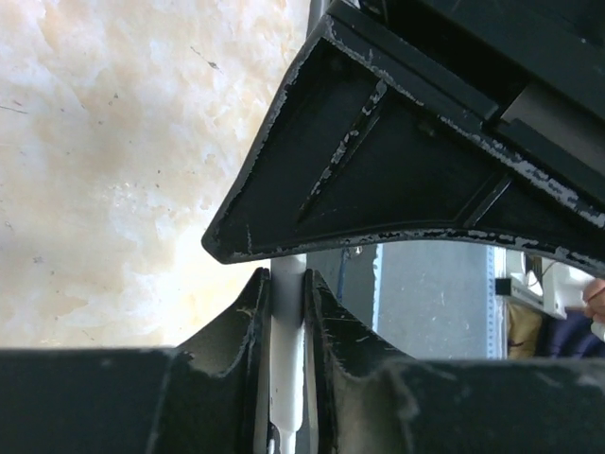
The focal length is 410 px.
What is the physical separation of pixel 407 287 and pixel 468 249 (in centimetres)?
20.8

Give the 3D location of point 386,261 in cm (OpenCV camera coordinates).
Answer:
(8.3, 3.4, 41.1)

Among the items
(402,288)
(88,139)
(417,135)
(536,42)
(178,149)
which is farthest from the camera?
(402,288)

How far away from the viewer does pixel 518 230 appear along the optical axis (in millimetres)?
98

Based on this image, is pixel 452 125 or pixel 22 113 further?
pixel 22 113

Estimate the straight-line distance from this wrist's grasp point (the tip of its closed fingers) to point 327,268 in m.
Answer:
0.186

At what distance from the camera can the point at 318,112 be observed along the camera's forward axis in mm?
115

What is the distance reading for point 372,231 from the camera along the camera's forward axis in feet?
0.381

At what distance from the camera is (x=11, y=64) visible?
0.172 meters

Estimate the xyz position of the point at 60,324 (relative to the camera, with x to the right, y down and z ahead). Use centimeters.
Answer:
(-11.0, 4.4, 18.0)

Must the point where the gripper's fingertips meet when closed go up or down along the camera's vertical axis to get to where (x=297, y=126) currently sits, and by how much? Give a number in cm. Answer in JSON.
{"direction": "up", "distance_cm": 4.8}

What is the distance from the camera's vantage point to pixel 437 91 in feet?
0.312

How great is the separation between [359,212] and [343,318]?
0.032m

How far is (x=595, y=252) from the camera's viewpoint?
0.305 feet

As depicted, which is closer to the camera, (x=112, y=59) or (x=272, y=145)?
(x=272, y=145)

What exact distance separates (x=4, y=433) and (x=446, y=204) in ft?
0.323

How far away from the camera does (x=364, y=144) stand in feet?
0.364

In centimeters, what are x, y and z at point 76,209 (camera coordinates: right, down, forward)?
(-10.7, -0.8, 18.9)

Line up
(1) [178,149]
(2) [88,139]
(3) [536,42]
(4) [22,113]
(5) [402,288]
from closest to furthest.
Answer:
(3) [536,42] < (4) [22,113] < (2) [88,139] < (1) [178,149] < (5) [402,288]

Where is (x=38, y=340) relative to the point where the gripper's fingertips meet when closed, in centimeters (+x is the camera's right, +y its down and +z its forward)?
(-11.0, 3.0, 2.3)

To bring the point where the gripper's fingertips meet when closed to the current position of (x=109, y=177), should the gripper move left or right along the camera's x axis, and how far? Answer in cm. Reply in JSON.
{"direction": "left", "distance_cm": 9.2}

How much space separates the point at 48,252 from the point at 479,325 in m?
0.596

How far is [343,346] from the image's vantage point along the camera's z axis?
80mm

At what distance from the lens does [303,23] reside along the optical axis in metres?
0.343

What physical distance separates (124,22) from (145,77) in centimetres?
2.9

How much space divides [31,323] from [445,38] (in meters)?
0.188

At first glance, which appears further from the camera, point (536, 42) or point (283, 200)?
point (283, 200)
